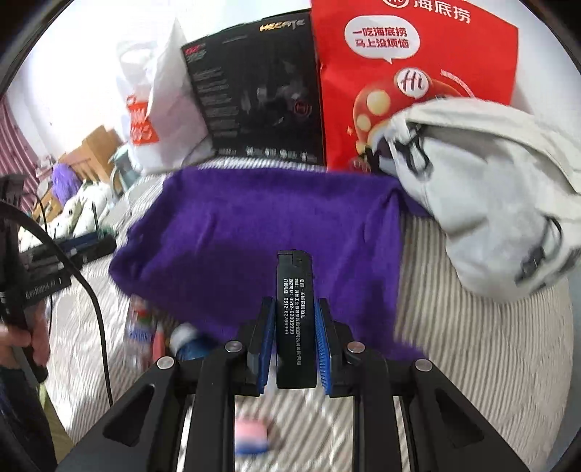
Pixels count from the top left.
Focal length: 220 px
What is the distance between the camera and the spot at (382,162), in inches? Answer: I'd say 9.8 in.
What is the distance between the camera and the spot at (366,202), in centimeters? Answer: It's roughly 25.0 cm from the lens.
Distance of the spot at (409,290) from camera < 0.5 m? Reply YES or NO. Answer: YES
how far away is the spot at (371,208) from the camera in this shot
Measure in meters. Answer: Depth: 0.244 m.
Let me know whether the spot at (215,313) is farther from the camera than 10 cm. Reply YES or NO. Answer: YES
